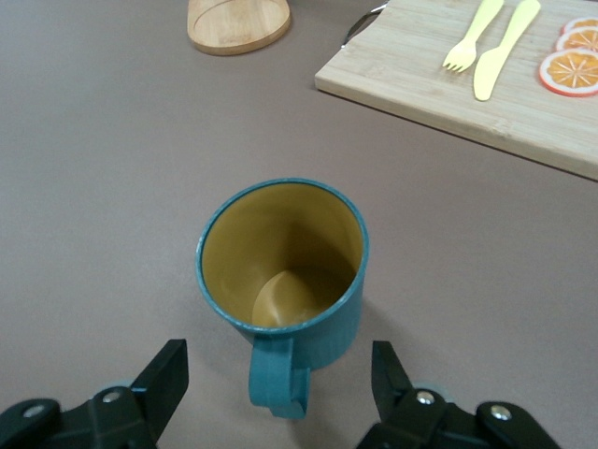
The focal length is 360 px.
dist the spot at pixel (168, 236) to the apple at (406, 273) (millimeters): No apple visible.
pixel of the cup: (281, 267)
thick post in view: N.
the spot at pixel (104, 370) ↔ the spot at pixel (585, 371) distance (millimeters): 305
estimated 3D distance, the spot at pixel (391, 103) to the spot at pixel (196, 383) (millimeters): 290
